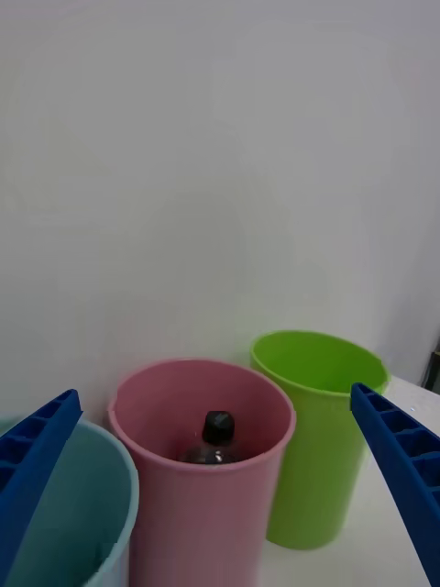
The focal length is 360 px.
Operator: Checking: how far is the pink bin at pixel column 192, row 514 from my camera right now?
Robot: about 10.4 in
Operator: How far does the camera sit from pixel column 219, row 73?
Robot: about 13.8 in
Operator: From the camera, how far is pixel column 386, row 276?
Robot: about 31.1 in
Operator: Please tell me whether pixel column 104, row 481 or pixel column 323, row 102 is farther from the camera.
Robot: pixel column 323, row 102
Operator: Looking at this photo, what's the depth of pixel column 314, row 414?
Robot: about 14.4 in
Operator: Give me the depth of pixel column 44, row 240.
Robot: about 11.2 in
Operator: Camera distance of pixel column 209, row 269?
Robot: about 16.4 in
